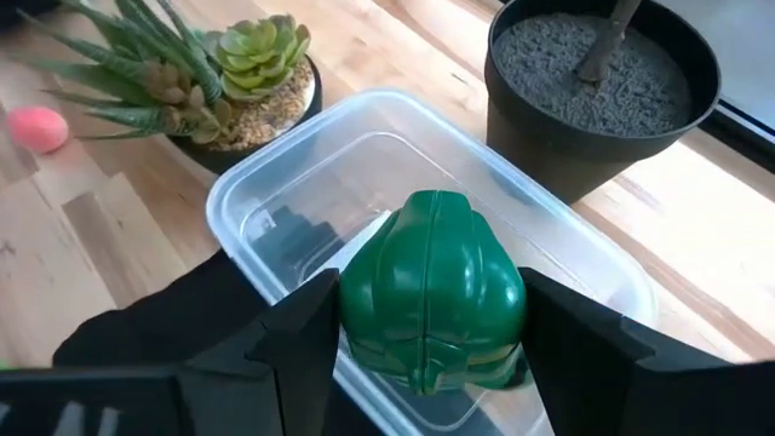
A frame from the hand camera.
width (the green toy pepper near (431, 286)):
4 cm
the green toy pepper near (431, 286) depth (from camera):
8 cm
